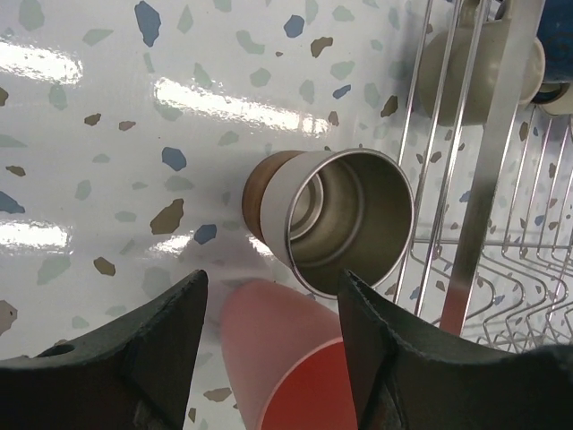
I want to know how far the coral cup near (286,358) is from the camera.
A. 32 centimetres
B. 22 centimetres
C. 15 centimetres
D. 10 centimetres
C

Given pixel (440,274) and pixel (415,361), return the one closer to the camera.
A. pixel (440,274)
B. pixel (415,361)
B

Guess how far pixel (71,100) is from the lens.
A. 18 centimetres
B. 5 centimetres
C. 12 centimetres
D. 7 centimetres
A

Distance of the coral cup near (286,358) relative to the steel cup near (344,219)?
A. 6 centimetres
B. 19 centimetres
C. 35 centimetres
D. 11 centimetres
D

